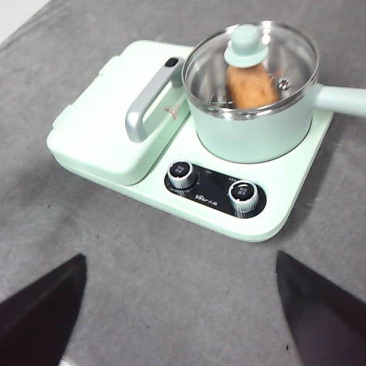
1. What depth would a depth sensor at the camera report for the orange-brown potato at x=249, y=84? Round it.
15 in.
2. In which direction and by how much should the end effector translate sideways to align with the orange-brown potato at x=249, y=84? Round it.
3 in right.
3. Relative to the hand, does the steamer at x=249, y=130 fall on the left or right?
Right.
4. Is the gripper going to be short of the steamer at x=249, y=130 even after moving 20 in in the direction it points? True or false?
False.
